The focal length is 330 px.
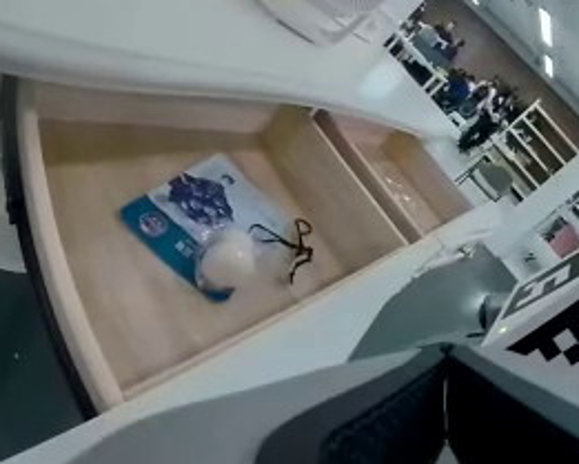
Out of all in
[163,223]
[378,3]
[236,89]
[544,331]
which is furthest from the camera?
[378,3]

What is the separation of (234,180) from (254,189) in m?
0.026

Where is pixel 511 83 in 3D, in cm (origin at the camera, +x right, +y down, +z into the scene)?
(286.8, -207.0, 357.8)

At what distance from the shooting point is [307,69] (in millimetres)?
367

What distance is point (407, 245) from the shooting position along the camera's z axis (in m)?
0.368

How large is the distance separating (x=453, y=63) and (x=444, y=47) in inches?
11.05

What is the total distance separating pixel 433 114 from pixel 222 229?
1.877 ft

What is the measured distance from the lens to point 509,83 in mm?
3598

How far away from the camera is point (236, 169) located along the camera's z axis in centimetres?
41.6

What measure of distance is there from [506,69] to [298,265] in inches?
190.85

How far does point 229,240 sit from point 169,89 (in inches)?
5.03

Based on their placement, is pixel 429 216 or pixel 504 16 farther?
pixel 504 16

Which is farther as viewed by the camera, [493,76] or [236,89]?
[493,76]

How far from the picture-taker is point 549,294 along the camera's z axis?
0.422 feet

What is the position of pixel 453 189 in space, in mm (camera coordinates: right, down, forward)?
(336, -86, 645)

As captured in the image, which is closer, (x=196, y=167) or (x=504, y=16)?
(x=196, y=167)

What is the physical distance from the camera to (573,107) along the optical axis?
309.5 cm

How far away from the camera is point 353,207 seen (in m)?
0.401

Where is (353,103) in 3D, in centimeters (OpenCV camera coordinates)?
(7.3, -16.5, 41.3)

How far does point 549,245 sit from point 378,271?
137.21 inches

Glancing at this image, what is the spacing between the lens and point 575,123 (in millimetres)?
3098

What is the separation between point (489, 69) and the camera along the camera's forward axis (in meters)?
3.741

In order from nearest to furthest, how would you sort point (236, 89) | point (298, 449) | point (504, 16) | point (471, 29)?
point (298, 449) → point (236, 89) → point (504, 16) → point (471, 29)
